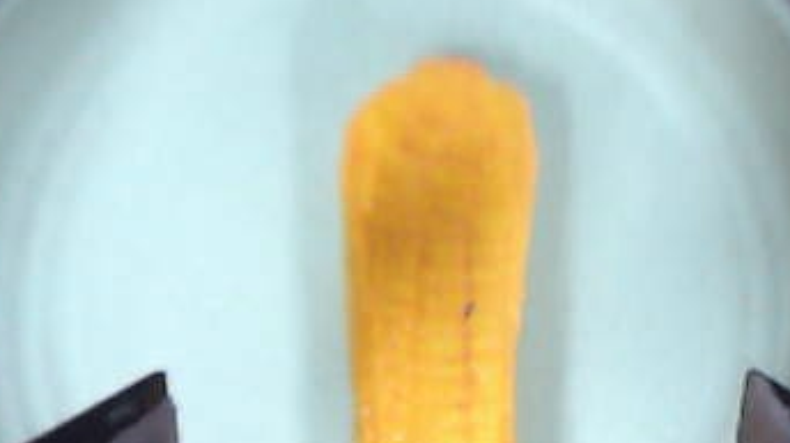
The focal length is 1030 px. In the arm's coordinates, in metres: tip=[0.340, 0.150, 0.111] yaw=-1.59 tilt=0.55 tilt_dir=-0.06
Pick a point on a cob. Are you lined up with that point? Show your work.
Cob: pixel (439, 375)
Where the gripper would land: (451, 394)
Error right in the image ≈ -0.002 m
Error up in the image ≈ 0.004 m
Image right, in the arm's axes = (cos(yaw), sin(yaw)) = (cos(-1.59), sin(-1.59)) = (-0.019, -1.000)
Image up, in the arm's axes = (-sin(yaw), cos(yaw)) = (1.000, -0.019)
Move = error right × image right + error up × image up = -0.002 × (-0.019, -1.000) + 0.004 × (1.000, -0.019) = (0.004, 0.002) m
Goal = tip + move = (0.340, 0.150) + (0.004, 0.002) = (0.344, 0.152) m
Length of the move = √(0.004² + 0.002²) = 0.004 m
Lined up (within 0.02 m)? 0.004 < 0.02, so yes
